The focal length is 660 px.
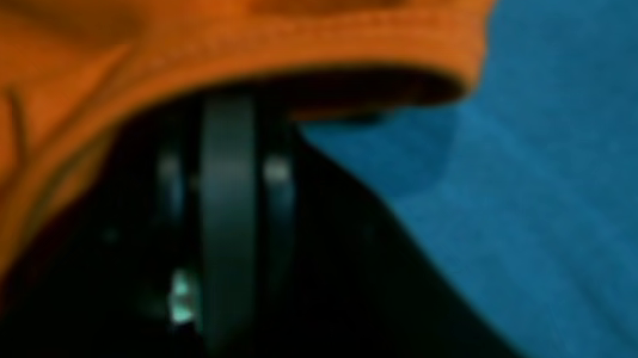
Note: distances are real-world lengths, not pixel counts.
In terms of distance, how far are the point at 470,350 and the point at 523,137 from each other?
54 mm

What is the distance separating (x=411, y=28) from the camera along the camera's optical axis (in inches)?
3.68

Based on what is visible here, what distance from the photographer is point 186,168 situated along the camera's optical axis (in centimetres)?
9.1

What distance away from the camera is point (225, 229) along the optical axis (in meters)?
0.089

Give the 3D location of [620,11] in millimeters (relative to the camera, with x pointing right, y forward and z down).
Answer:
(47, 109, -26)

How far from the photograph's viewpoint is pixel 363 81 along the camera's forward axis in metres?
0.103

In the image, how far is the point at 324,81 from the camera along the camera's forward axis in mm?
102

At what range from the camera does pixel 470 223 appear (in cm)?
11.2

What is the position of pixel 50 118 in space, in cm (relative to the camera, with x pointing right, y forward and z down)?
(-4.7, 11.0, -1.1)

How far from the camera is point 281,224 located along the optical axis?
0.091 metres

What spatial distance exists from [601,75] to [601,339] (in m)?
0.041

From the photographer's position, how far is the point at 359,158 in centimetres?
10.7

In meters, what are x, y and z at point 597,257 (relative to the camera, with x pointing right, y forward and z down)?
(0.043, 0.108, 0.012)

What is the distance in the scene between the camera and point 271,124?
0.312ft
